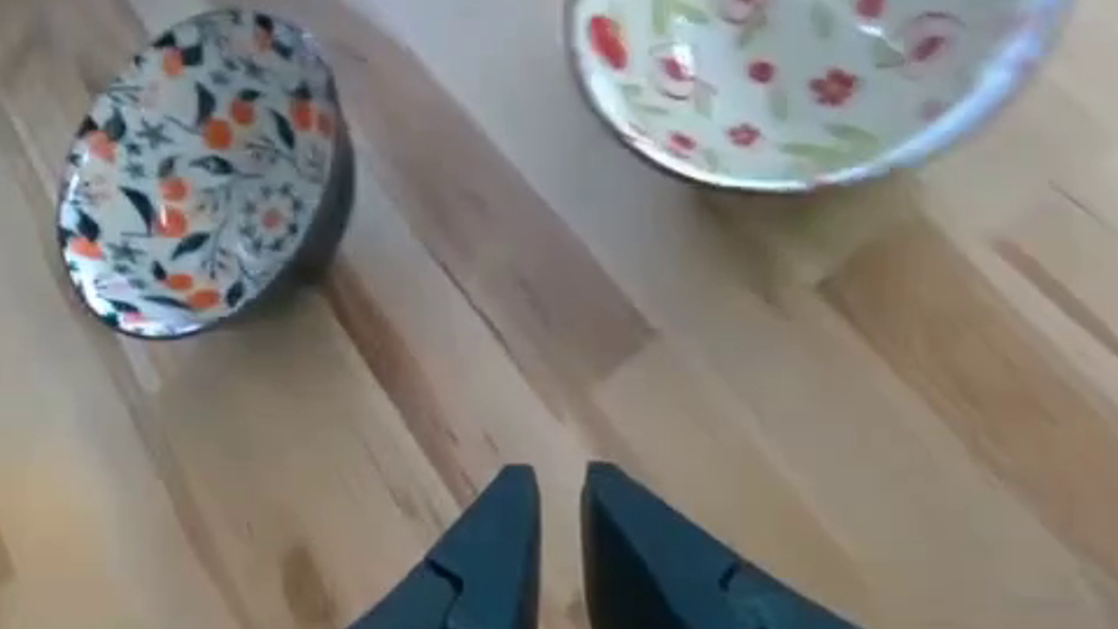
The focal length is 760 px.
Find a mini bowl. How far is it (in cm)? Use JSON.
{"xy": [788, 64], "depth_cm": 24.5}
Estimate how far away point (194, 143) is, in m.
0.297
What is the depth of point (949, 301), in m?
0.218
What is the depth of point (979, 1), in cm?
20.1
